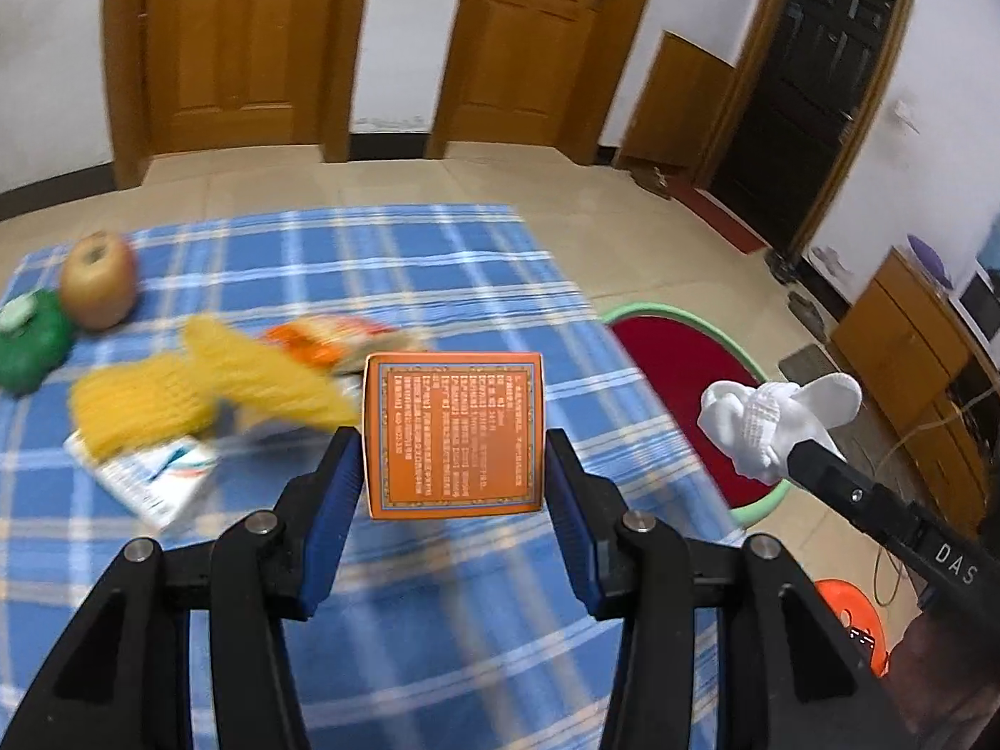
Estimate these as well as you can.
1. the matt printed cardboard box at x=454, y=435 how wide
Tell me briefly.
1.8 in or so.
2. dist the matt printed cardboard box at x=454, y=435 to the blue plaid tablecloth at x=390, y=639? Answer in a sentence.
The distance is about 5.3 in.
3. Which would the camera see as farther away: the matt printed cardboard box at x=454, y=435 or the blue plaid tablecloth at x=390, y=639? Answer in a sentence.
I think the blue plaid tablecloth.
